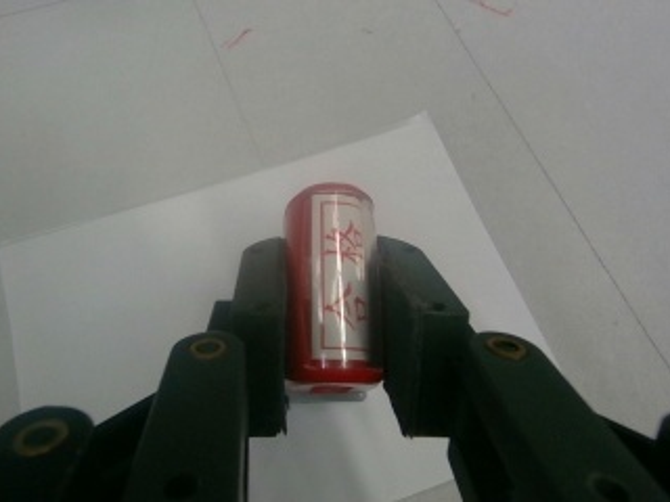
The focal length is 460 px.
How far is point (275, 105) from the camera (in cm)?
16.3
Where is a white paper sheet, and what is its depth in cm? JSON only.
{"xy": [114, 281], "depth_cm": 13.9}
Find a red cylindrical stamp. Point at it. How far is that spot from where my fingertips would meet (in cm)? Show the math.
Where the fingertips would meet: at (324, 277), depth: about 11.2 cm
Red cylindrical stamp: at (333, 352), depth: about 8.4 cm
Forward = object depth - fingertip depth = 8.4 - 11.2 = -2.8 cm
Right of the fingertips: about 0.0 cm
Down from the fingertips: about 1.2 cm
Total distance = sqrt(forward^2 + right^2 + down^2) = sqrt((-2.8)^2 + 0.0^2 + 1.2^2) = 3.0 cm
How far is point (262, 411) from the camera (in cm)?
7.6
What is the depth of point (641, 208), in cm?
15.4
